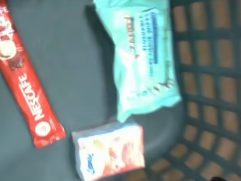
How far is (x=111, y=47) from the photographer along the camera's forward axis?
0.926 feet

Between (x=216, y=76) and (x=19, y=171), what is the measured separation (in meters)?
0.225

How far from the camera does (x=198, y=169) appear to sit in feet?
0.951

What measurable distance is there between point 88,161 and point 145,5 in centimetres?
17.1

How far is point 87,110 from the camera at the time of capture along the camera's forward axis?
27.9cm

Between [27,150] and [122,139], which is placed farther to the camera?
[122,139]

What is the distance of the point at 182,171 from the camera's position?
296 millimetres

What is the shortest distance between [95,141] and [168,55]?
125 millimetres

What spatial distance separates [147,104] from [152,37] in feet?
0.237

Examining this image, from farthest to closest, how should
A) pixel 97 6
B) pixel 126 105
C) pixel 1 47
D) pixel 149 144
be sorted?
pixel 149 144
pixel 126 105
pixel 97 6
pixel 1 47

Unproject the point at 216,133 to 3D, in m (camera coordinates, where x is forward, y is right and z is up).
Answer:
(0.298, 0.103, -0.047)

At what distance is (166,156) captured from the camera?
1.060 ft

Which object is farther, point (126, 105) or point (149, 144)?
point (149, 144)

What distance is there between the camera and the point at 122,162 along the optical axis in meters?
0.282

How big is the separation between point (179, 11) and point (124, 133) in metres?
0.140

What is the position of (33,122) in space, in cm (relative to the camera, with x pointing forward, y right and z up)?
(24.8, -8.8, -3.2)

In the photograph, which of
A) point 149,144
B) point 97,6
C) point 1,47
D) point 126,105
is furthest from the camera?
point 149,144

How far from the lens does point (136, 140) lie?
286 millimetres

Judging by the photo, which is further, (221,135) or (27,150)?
(221,135)

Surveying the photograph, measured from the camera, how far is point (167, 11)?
287mm

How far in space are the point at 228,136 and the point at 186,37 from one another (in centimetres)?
11.2

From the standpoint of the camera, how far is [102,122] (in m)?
0.290

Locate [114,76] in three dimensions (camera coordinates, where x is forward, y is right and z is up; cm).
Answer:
(28.8, -0.8, 1.6)
